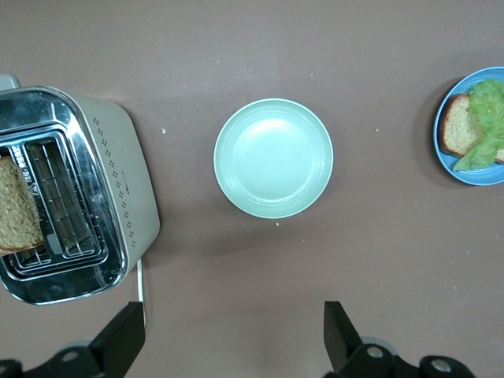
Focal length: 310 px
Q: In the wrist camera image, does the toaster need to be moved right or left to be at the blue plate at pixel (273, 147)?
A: Right.
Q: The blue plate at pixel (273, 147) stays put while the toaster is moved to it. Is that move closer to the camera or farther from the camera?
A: Farther.
